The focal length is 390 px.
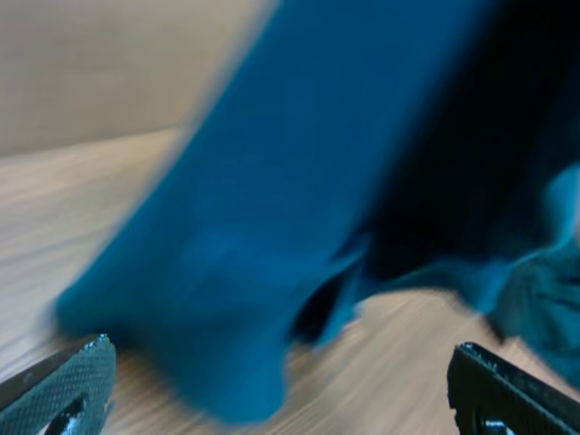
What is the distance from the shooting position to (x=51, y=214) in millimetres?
457

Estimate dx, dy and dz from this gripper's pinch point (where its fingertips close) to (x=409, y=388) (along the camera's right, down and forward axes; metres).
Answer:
(0.141, 0.166, 0.363)

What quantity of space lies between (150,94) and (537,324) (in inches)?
27.03

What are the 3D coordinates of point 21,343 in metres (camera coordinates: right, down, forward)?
(-0.249, 0.117, 0.356)

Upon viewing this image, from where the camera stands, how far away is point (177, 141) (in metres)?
0.62

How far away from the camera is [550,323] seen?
615 mm

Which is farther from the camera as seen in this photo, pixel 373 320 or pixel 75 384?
pixel 373 320

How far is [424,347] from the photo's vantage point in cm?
50.6

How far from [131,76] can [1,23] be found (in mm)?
163

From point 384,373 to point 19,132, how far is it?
0.55 m

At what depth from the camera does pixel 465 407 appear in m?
0.09

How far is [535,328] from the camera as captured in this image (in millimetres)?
595

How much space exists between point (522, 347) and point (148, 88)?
666 mm

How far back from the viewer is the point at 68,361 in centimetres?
7.6

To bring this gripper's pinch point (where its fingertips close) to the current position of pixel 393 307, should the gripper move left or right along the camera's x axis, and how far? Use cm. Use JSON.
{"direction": "right", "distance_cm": 14.2}

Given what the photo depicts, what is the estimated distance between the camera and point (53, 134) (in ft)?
1.74

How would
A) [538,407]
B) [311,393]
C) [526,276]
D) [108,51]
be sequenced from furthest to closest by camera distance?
[526,276]
[108,51]
[311,393]
[538,407]

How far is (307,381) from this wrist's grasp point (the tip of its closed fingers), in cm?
35.9

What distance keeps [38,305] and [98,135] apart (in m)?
0.29

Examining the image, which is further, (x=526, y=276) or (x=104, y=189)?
(x=526, y=276)

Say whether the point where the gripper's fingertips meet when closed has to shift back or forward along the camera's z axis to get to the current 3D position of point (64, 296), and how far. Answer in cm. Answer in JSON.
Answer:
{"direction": "forward", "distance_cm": 28.8}

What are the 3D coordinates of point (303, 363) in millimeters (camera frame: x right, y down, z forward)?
(15, 162, 437)

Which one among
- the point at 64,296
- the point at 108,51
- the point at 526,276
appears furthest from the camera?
the point at 526,276

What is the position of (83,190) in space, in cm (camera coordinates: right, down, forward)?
(-26.4, -3.5, 49.8)

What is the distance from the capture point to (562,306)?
2.142ft

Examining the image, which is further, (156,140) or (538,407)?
(156,140)

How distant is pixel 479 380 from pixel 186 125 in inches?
25.35
